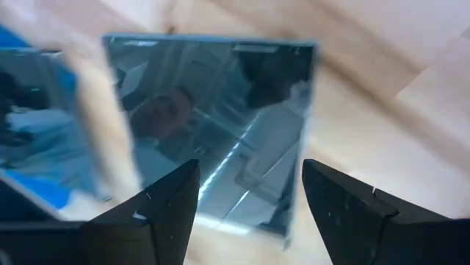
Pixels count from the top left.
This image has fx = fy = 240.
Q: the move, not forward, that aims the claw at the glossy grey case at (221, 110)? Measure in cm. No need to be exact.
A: Left: 2 cm / up: 2 cm
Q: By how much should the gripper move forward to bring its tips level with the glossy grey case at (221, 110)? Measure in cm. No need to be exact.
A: 4 cm
